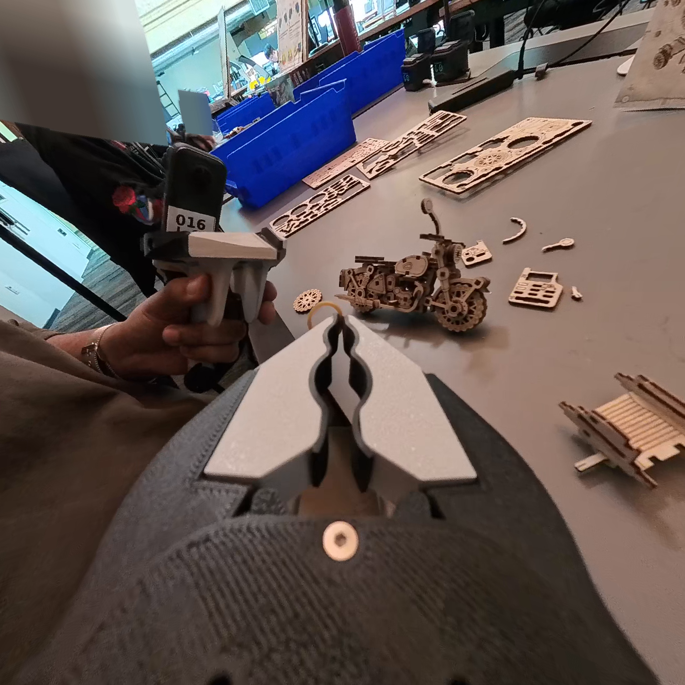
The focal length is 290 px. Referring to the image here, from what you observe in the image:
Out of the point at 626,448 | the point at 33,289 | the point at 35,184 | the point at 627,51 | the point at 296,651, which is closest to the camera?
the point at 296,651

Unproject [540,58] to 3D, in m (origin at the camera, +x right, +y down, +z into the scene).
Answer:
(0.349, -0.501, 0.506)

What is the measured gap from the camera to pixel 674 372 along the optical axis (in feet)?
0.480

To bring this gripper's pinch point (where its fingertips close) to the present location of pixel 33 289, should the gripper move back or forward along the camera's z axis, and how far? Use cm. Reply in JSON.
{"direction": "forward", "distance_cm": 330.7}

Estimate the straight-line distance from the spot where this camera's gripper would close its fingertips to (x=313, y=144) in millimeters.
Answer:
580

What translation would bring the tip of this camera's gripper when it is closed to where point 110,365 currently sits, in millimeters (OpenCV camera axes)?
(-214, 35, 112)

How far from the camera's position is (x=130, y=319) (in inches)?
9.63

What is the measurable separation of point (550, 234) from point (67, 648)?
0.320 metres

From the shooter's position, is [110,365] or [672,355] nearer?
[672,355]

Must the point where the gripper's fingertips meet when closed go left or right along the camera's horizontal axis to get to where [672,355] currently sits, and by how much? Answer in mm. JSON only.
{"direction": "right", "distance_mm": 174}

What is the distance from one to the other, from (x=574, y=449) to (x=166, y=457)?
0.175 meters

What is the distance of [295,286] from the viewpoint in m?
0.345

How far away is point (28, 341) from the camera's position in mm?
233

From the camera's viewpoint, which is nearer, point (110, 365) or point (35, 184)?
point (110, 365)

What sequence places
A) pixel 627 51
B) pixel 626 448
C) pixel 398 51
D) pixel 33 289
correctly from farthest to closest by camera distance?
pixel 33 289, pixel 398 51, pixel 627 51, pixel 626 448

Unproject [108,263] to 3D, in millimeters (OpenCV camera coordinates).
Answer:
(-3617, -1220, 4438)

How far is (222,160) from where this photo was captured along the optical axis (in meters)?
0.681

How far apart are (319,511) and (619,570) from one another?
0.448 ft

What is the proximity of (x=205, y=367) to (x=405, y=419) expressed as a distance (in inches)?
8.12

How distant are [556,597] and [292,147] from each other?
2.237 feet

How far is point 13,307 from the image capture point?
303.8 centimetres

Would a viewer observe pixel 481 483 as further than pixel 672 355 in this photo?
No

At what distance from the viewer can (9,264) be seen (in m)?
3.357

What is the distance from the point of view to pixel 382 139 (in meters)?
0.572

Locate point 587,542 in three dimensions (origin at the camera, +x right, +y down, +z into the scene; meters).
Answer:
(0.103, 0.084, 0.121)

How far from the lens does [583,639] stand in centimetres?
4.0

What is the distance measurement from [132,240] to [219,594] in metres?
1.274
